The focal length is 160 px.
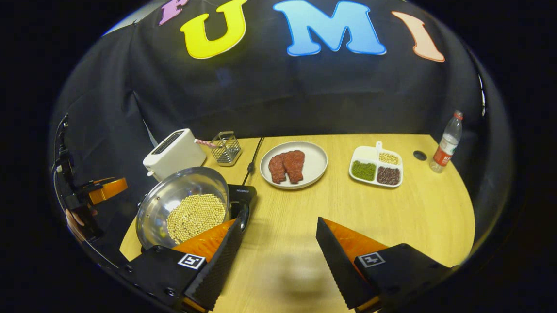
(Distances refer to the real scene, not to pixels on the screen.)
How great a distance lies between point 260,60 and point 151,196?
23.55 inches

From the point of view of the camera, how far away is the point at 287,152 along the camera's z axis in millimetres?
492

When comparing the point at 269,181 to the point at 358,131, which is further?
the point at 358,131

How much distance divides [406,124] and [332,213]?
1.703 ft

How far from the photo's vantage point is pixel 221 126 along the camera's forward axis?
0.692 meters

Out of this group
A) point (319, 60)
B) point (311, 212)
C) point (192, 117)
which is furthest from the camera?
point (192, 117)

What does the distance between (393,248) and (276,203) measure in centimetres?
34.1

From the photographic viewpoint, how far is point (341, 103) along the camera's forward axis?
0.508 m

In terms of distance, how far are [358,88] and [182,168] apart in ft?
2.322

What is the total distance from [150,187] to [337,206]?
2.549ft

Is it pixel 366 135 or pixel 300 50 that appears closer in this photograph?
pixel 300 50

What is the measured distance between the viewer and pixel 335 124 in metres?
0.570

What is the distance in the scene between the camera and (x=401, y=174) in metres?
0.328

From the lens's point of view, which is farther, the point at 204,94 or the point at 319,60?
the point at 204,94

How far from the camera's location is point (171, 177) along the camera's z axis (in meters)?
0.349

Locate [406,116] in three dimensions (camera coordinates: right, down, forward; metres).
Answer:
(0.512, -0.182, 0.445)

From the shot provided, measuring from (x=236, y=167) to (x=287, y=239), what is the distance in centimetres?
33.5

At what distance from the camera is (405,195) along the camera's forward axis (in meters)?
0.288

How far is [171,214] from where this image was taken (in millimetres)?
302

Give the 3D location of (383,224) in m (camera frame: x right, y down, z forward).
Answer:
(0.231, 0.170, 0.255)

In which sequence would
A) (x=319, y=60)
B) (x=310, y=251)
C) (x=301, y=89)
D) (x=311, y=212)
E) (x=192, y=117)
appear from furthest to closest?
(x=192, y=117)
(x=301, y=89)
(x=319, y=60)
(x=311, y=212)
(x=310, y=251)

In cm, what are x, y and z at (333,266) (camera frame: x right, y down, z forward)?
(4.0, 9.0, 8.1)

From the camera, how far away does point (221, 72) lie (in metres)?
0.505
